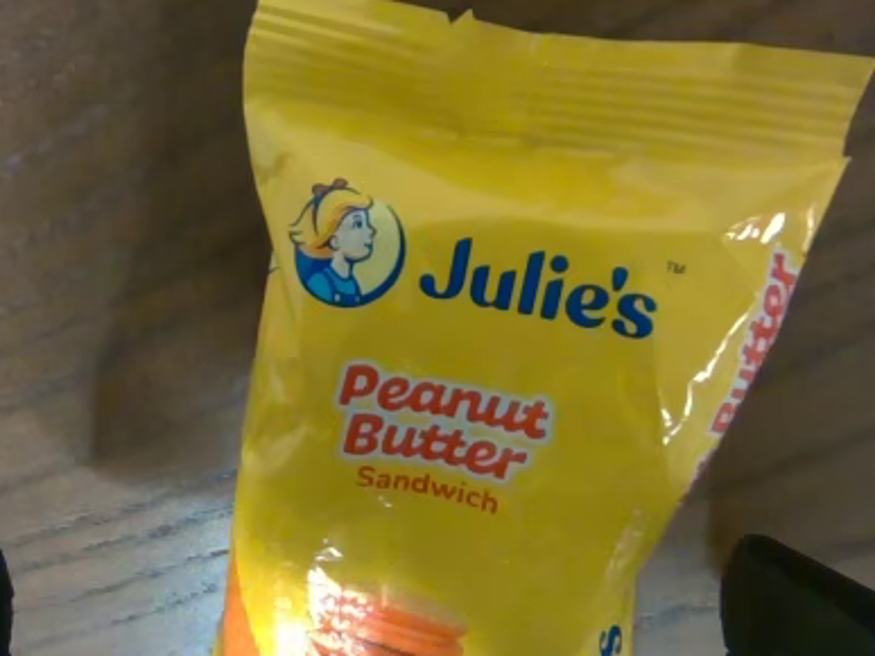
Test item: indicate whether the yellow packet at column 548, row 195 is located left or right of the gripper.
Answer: Confirmed: right.
